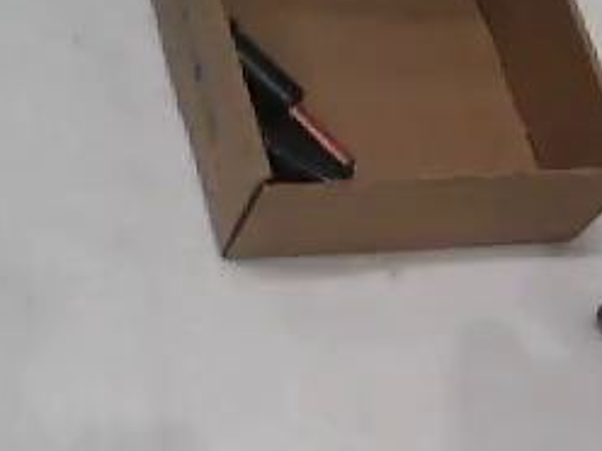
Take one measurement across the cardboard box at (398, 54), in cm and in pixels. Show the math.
Physical span ≈ 15.9 cm
Endpoints: (168, 66), (594, 45)
Span in the image = sqrt((594 - 168)^2 + (66 - 45)^2) = 427 px
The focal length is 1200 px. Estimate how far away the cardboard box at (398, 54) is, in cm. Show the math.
Depth = focal length * physical span / span in the image = 1200 * 15.9 / 427 = 44.7 cm
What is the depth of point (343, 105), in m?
0.459
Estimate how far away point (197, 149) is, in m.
0.414
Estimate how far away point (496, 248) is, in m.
0.464
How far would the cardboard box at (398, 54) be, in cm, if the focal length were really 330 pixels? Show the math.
Depth = focal length * physical span / span in the image = 330 * 15.9 / 427 = 12.3 cm
